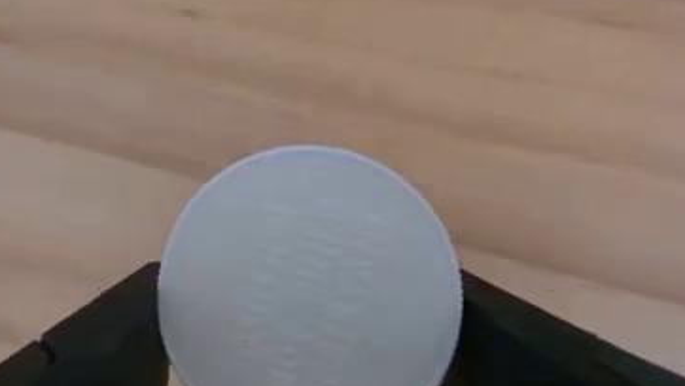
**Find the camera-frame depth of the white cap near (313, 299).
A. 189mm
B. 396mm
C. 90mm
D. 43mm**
C

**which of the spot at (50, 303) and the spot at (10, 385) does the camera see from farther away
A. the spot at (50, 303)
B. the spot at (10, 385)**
A

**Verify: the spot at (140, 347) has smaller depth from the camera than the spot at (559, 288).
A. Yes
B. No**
A

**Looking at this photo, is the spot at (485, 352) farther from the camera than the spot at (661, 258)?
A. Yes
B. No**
B

